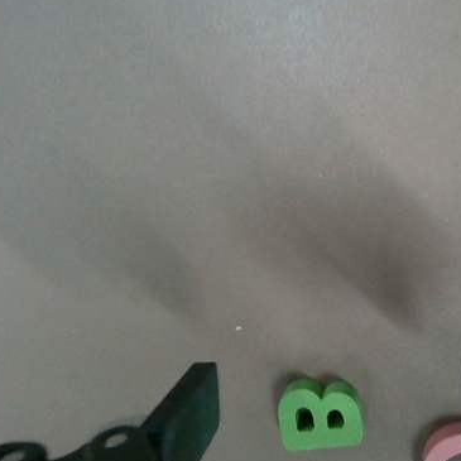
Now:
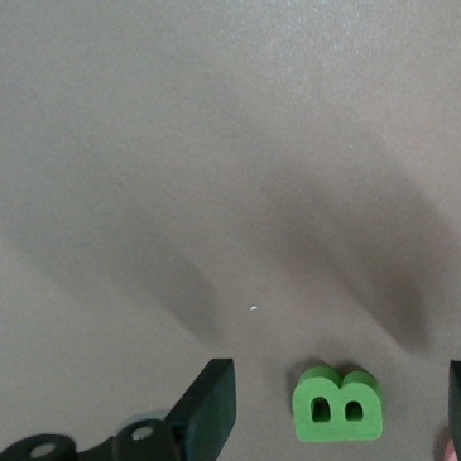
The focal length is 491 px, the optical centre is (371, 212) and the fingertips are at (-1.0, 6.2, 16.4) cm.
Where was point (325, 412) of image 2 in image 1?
[309, 421]
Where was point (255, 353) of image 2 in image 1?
[240, 359]
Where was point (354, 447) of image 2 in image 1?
[337, 453]
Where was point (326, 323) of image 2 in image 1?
[310, 333]
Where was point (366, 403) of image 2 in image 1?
[347, 411]
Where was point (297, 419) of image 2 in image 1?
[283, 429]
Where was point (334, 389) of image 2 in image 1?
[316, 400]
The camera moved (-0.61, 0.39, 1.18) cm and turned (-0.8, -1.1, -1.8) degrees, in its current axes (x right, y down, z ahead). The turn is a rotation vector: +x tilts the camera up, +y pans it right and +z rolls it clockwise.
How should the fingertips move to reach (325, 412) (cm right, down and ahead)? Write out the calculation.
Match in image 1: (309, 421)
Lens distortion: small, but there's too little parallax to triangulate reliably
Depth ≈ 17.8 cm
Right of the camera = (x - centre x) × depth / focal length = (325 - 371) × 17.8 / 491 = -1.7 cm
Down from the camera = (y - centre y) × depth / focal length = (412 - 212) × 17.8 / 491 = 7.3 cm
Offset = (right, down, depth) - fingertips = (-1.7, 7.3, 17.8) - (-1.0, 6.2, 16.4) = (-0.7, 1.1, 1.4) cm
Between the fingers? maybe
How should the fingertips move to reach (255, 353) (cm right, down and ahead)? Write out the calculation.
Match in image 1: (240, 359)
Lens distortion: small
With the camera's turn undone = (240, 359) rotated by (0.8, 1.1, 1.8) degrees = (246, 347)
Parallax in x = 246 - 255 = -9 px, too small to triangulate
Depth ≈ 17.9 cm
Right of the camera = (x - centre x) × depth / focal length = (255 - 371) × 17.9 / 491 = -4.2 cm
Down from the camera = (y - centre y) × depth / focal length = (353 - 212) × 17.9 / 491 = 5.1 cm
Offset = (right, down, depth) - fingertips = (-4.2, 5.1, 17.9) - (-1.0, 6.2, 16.4) = (-3.2, -1.1, 1.5) cm
Between the fingers? no
